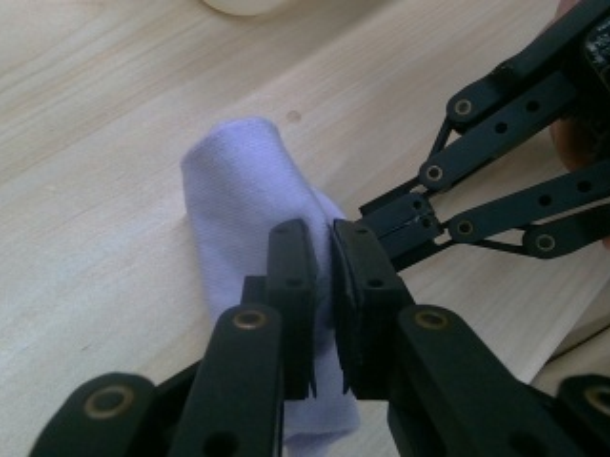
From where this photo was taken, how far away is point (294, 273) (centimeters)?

7.5 centimeters

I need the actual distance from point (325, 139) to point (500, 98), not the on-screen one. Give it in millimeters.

78 millimeters

